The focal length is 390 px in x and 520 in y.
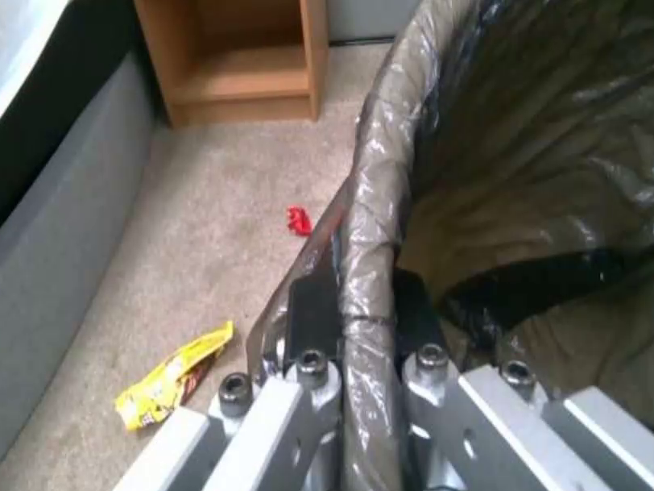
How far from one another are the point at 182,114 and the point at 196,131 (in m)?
0.058

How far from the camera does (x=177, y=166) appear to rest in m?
0.932

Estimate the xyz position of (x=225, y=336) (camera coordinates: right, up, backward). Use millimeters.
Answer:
(-160, -109, -622)

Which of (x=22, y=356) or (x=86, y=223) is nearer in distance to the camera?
(x=22, y=356)

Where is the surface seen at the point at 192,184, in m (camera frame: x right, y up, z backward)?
(-0.303, 0.102, -0.886)

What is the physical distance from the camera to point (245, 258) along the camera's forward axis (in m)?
0.744

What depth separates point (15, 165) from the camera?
57.3 cm

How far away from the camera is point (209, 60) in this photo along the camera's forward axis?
42.89 inches

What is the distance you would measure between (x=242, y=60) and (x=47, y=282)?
2.145 ft

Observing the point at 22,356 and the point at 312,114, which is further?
the point at 312,114

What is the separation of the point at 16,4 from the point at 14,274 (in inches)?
10.82

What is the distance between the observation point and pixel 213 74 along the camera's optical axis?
1043 mm

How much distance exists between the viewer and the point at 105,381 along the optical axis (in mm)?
620

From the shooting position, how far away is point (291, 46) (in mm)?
1085

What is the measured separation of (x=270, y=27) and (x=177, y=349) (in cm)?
79.8

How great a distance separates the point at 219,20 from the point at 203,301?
0.735 metres

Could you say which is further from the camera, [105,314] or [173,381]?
[105,314]

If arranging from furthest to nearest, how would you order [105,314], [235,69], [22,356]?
[235,69]
[105,314]
[22,356]

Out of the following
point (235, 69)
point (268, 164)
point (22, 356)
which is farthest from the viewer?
point (235, 69)

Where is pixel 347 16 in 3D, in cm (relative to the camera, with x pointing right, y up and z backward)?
(5.9, 49.1, -114.7)

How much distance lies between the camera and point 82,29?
0.699 meters

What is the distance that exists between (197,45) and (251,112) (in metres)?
0.272

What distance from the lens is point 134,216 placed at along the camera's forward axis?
2.755ft
